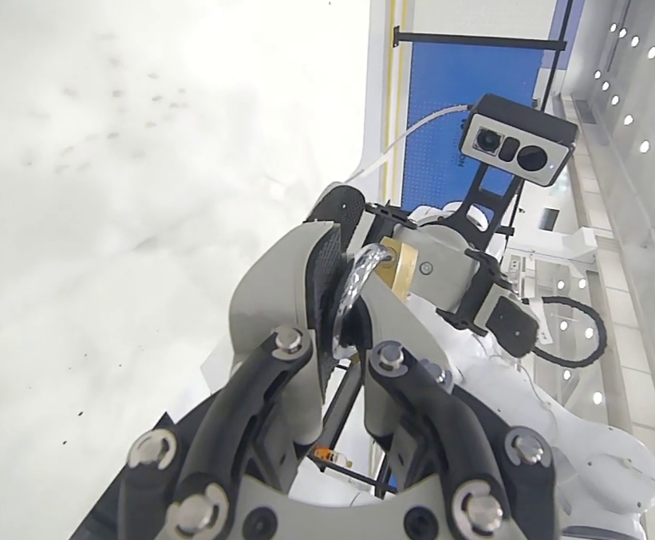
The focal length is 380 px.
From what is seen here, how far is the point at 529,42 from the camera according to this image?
2.189m

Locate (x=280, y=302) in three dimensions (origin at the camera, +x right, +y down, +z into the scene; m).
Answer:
(-0.013, 0.009, 0.104)

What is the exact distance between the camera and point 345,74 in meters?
0.554

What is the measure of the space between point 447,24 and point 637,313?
4204 mm

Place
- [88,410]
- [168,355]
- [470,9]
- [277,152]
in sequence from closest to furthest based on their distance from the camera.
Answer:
1. [88,410]
2. [168,355]
3. [277,152]
4. [470,9]

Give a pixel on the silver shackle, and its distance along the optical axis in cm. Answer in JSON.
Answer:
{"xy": [357, 289], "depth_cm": 11.6}

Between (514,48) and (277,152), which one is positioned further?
(514,48)

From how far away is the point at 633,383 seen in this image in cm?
394.3

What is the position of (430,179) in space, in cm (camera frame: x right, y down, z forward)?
(80.3, -70.3, 292.1)

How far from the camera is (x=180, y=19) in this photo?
260mm

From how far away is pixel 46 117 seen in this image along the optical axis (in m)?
0.200

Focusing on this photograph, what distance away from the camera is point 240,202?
0.394 meters

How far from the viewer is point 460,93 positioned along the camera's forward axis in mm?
2532

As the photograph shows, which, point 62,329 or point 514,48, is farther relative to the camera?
point 514,48

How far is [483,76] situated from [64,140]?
278.3 centimetres

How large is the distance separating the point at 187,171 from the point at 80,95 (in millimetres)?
102

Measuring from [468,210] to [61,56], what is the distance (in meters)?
0.278

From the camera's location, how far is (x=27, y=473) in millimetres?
245
